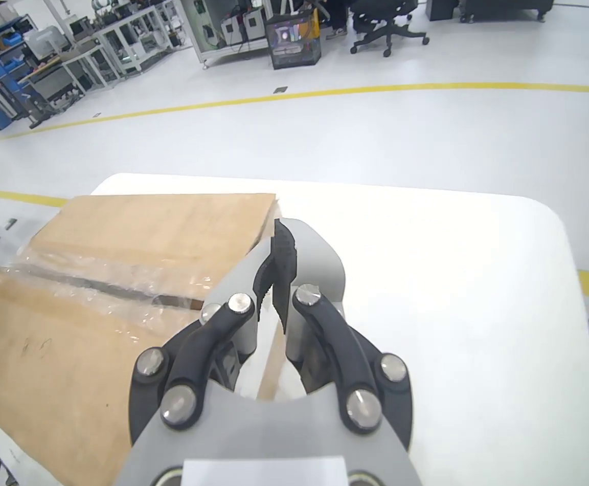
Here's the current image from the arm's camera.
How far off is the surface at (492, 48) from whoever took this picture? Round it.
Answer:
192 centimetres.
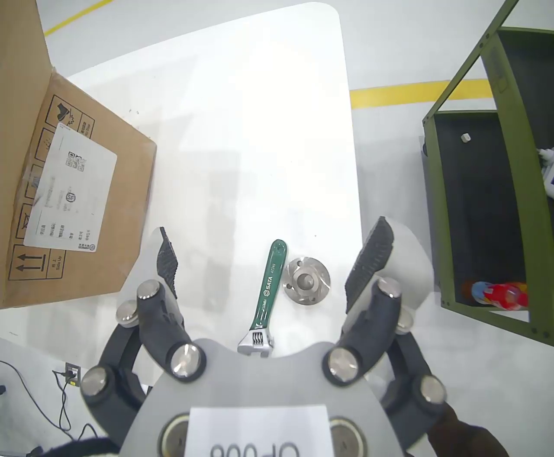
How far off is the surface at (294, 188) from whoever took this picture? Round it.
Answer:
28 centimetres.
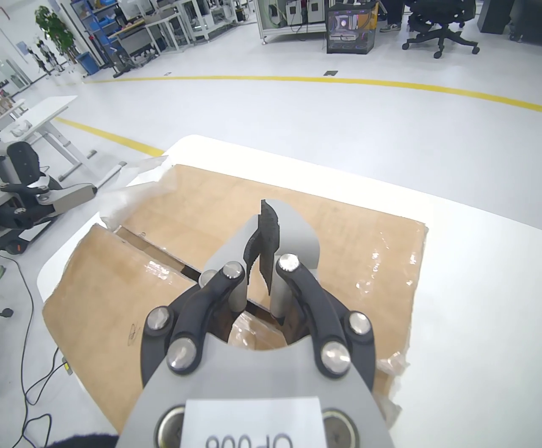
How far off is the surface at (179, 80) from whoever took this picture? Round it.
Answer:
278 centimetres.
